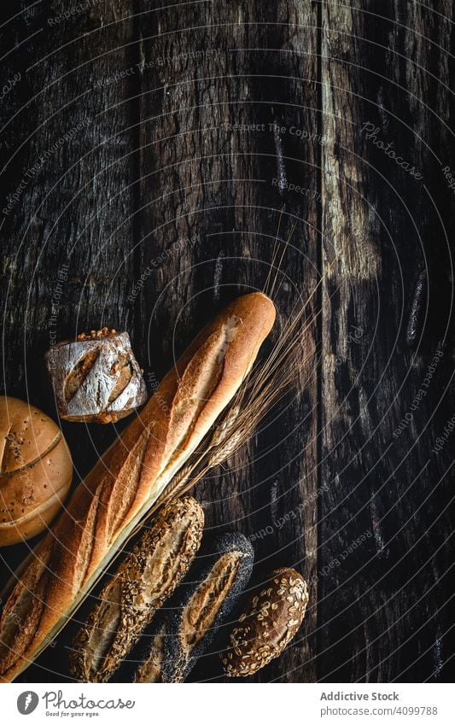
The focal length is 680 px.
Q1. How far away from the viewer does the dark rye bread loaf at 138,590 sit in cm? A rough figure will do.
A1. approximately 66 cm

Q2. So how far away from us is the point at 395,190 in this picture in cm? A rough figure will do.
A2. approximately 72 cm

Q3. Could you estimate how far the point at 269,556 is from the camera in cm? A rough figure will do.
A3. approximately 71 cm

